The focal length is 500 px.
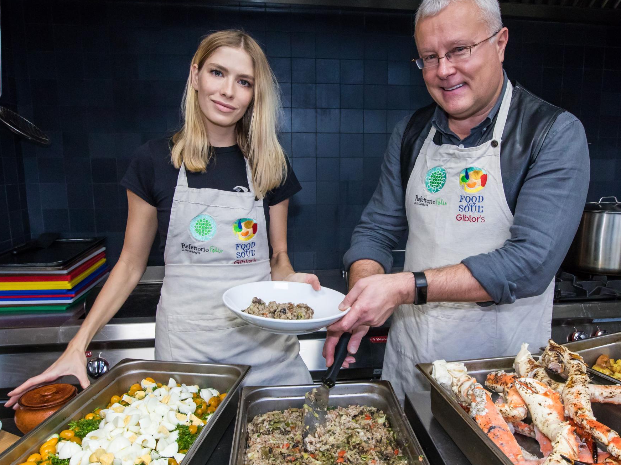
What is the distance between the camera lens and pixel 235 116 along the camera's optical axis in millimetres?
1977

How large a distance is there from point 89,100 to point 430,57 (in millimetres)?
2402

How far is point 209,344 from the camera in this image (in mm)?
2021

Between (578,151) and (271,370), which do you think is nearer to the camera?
(578,151)

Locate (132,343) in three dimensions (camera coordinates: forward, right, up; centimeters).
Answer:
(272, -94, -59)

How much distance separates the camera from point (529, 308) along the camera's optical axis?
1780 mm

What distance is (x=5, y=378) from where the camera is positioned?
2640 mm

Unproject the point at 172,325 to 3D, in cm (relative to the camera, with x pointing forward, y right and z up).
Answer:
(204, -54, -37)

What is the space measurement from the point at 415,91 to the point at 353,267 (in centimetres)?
195

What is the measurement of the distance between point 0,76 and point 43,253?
39.5 inches

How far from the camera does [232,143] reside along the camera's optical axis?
2140 mm

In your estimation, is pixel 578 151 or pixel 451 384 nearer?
pixel 451 384

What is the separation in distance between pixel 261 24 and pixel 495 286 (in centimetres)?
249

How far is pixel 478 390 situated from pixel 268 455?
20.3 inches

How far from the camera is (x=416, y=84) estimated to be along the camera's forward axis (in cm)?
340

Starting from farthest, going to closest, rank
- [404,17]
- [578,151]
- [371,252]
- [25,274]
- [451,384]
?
[404,17], [25,274], [371,252], [578,151], [451,384]

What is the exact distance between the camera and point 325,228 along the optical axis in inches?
138

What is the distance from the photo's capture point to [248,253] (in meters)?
2.08

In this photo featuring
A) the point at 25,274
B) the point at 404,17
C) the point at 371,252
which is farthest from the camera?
the point at 404,17

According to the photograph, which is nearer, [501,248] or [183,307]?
[501,248]

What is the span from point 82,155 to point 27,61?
63 cm

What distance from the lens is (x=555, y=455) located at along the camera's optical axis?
91 cm

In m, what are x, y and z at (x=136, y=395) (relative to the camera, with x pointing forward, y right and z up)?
(1.45, -0.49, -0.46)
